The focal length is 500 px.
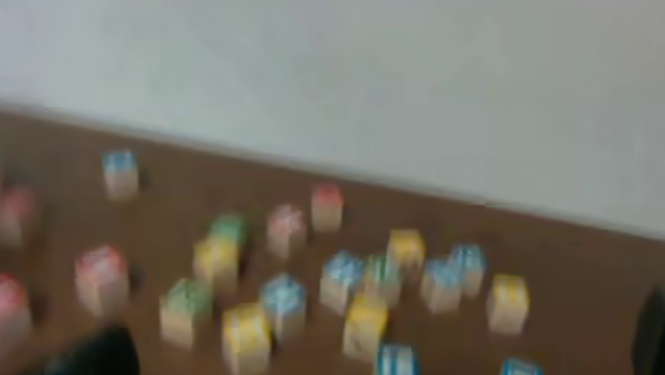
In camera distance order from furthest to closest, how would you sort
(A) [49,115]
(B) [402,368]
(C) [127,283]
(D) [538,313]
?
1. (A) [49,115]
2. (D) [538,313]
3. (C) [127,283]
4. (B) [402,368]

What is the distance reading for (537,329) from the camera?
0.452 m

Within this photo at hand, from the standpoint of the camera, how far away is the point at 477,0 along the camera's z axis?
53.0cm

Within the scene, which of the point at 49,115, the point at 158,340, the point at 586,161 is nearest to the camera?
the point at 158,340

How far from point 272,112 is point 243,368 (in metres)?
0.354

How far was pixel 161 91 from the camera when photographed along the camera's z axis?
67.4 centimetres

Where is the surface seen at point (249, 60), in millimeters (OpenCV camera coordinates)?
(-100, -157, 624)

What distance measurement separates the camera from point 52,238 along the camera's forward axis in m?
0.515

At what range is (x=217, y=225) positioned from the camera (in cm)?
50.0

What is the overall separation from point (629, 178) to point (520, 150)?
0.461 ft

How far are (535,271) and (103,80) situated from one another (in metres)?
0.596

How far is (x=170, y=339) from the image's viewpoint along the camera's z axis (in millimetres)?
414

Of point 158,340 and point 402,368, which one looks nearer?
point 402,368

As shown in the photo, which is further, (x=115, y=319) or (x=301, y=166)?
(x=301, y=166)

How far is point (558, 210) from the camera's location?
0.626m

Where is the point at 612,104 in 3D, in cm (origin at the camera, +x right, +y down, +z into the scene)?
(32.7, -9.6, 54.6)

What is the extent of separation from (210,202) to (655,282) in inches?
20.35

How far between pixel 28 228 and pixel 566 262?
563 mm

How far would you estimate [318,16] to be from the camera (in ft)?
1.899

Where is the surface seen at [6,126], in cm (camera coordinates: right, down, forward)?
(-44.1, -8.4, 72.0)

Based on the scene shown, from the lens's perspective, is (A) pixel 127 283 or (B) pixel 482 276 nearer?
(A) pixel 127 283

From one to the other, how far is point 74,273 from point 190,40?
1.012 feet

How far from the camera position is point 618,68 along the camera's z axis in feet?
1.729
